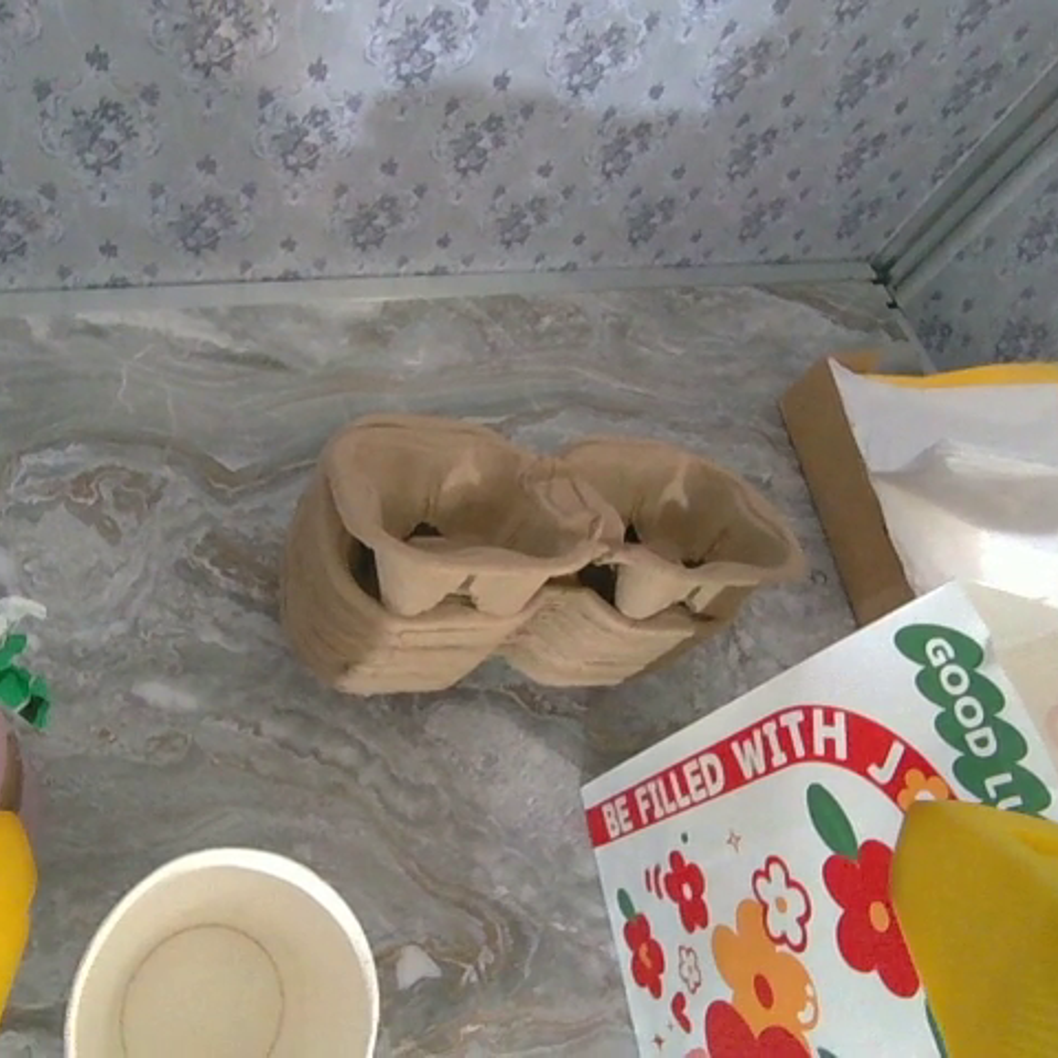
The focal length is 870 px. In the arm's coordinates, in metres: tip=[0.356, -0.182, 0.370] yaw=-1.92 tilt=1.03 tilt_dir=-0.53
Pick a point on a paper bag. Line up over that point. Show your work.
Paper bag: at (746, 836)
Spot straight below the gripper: (235, 1008)
Gap right in the image ~ 0.186 m
Gap up in the image ~ 0.059 m
Image right, in the arm's axes = (cos(yaw), sin(yaw)) = (cos(-1.92), sin(-1.92)) = (-0.342, -0.940)
Image up, in the arm's axes = (-sin(yaw), cos(yaw)) = (0.940, -0.342)
Move = gap right * image right + gap up * image up = 0.186 * (-0.342, -0.940) + 0.059 * (0.940, -0.342) = (-0.008, -0.195) m
Target = tip + move = (0.356, -0.182) + (-0.008, -0.195) = (0.348, -0.377) m
Length of the move = sqrt((-0.008)**2 + (-0.195)**2) = 0.195 m
Lined up before moving (within 0.02 m)? 0.195 >= 0.02, so no
